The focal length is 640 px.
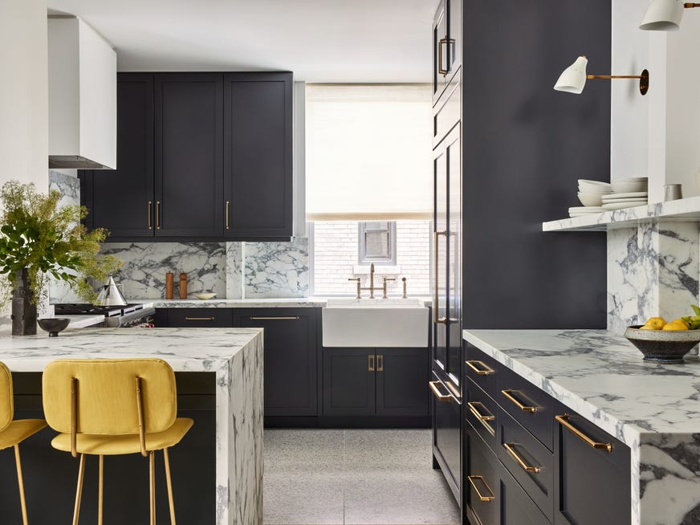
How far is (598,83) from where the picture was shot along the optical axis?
9.05 ft

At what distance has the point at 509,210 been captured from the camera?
9.20ft

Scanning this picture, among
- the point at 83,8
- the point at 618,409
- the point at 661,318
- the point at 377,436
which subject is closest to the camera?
the point at 618,409

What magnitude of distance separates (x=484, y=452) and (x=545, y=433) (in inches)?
31.4

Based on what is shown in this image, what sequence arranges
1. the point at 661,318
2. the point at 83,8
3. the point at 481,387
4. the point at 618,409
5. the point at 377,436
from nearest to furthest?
the point at 618,409 < the point at 661,318 < the point at 481,387 < the point at 83,8 < the point at 377,436

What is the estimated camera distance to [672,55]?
6.86 feet

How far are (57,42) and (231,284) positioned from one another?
2.12 meters

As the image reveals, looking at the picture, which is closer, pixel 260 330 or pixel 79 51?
pixel 260 330

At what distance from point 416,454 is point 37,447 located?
7.58 ft

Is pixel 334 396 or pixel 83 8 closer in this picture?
pixel 83 8

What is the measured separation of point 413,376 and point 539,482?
9.21 feet

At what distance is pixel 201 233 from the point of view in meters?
4.81

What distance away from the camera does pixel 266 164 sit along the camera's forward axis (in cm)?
479

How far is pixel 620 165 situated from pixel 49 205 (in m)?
2.37

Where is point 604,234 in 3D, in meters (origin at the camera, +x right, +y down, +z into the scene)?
(1.12, -0.13, 2.78)

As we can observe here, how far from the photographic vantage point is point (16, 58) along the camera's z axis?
3.09 m

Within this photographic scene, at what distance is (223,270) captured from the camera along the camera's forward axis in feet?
17.1

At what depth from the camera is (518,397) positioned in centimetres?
202

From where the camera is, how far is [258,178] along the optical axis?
4790 mm

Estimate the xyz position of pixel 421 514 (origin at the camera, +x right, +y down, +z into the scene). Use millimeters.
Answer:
(341, 1206, 3049)

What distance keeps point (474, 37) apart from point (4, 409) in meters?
2.29

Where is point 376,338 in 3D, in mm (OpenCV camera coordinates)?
(186, 541, 4548)

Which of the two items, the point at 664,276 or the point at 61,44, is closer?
the point at 664,276
